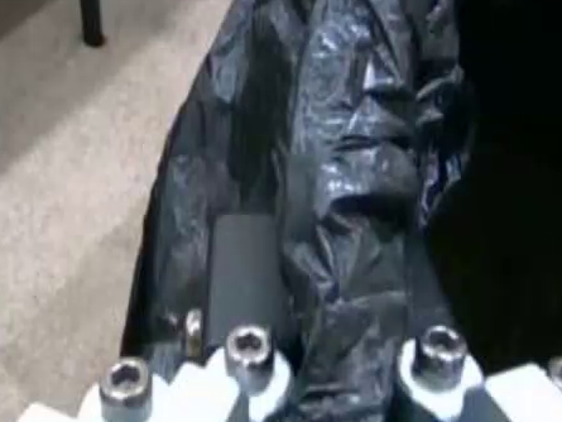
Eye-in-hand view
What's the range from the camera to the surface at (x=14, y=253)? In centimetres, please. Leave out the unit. 56.0
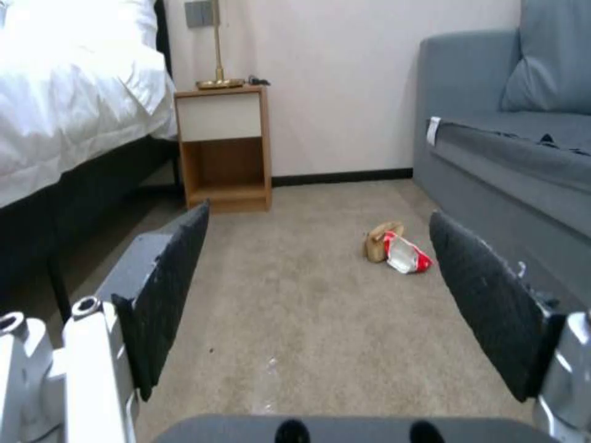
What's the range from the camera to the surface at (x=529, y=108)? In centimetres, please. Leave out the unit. 133.4
